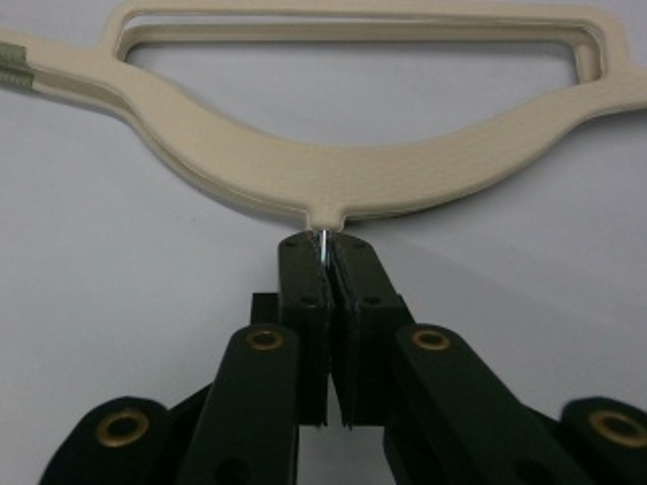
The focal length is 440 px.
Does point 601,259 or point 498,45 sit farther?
point 498,45

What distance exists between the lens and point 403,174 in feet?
0.327

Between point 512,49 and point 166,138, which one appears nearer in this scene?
point 166,138

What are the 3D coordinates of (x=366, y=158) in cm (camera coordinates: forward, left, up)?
(10.1, -1.0, 1.9)

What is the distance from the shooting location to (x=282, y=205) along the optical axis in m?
0.100

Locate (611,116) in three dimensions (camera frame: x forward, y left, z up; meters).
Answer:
(0.133, -0.082, 0.036)

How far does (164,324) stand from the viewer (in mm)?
111

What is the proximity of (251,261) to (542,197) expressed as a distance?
0.262ft

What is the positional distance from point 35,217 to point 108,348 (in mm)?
49

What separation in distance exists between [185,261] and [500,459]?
9.1 cm

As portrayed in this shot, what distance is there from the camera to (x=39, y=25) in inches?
6.12

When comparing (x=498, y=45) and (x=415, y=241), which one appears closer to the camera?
(x=415, y=241)

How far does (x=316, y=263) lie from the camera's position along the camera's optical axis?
0.087 metres

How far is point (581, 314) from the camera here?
110 millimetres

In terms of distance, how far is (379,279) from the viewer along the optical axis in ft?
0.260

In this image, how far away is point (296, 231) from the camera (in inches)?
4.17

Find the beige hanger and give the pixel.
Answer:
(332,172)

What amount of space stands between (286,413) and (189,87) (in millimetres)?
121
